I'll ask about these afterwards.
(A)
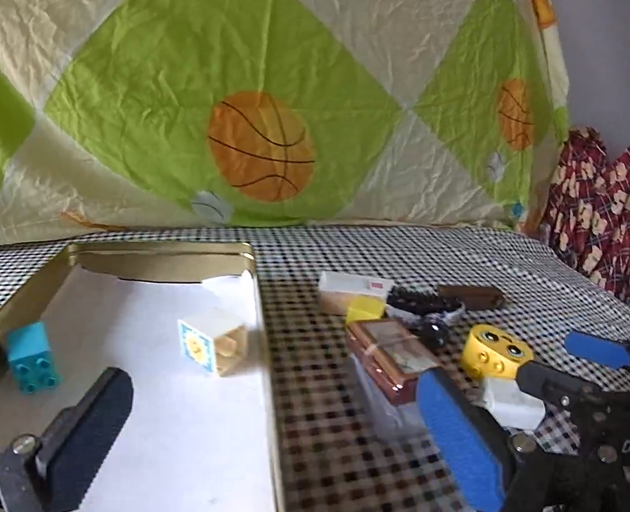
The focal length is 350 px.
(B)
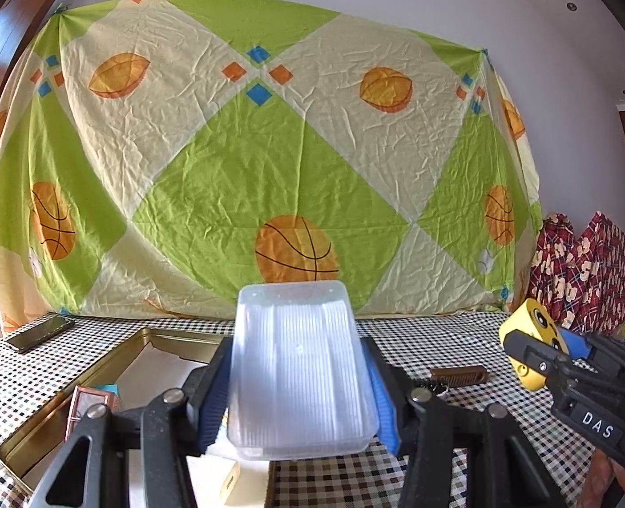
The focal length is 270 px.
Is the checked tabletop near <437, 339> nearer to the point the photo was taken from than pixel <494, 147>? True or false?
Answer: True.
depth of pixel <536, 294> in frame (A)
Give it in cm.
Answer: 41.7 centimeters.
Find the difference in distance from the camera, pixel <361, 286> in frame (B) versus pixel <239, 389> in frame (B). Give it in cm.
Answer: 43.0 centimeters.
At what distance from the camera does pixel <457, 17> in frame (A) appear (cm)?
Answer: 48.1 centimeters.
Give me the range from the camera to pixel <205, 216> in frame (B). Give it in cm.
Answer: 43.4 centimeters.
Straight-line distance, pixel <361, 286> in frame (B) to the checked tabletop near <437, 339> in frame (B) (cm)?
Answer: 18.2 centimeters.
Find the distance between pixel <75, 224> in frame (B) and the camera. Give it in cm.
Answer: 37.1 centimeters.
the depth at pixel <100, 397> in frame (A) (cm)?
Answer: 7.7 centimeters.
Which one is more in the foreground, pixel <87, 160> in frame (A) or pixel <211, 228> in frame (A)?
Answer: Pixel <87, 160> in frame (A).
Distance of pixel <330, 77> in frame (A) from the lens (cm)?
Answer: 44.9 centimeters.
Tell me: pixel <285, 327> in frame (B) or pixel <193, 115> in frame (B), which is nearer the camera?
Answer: Pixel <285, 327> in frame (B).
